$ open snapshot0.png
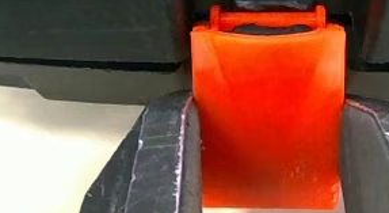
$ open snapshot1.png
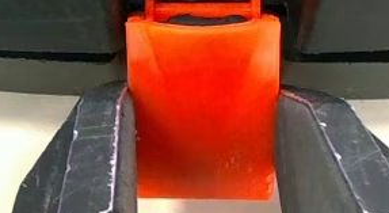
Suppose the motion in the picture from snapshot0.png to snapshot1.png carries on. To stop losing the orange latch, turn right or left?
Left.
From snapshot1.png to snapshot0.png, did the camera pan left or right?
Left.
